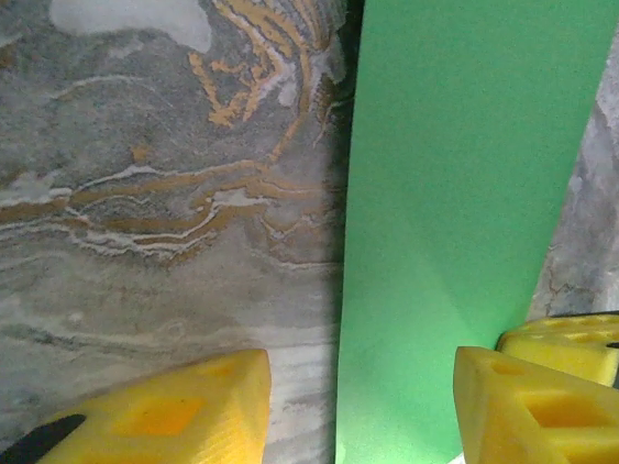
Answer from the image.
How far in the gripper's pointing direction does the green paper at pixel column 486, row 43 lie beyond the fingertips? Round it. 0.05 m
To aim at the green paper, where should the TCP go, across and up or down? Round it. 0.03 m to the right, 0.06 m up
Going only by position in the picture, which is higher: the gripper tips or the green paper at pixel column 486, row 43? the green paper at pixel column 486, row 43
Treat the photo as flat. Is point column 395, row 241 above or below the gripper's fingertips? above
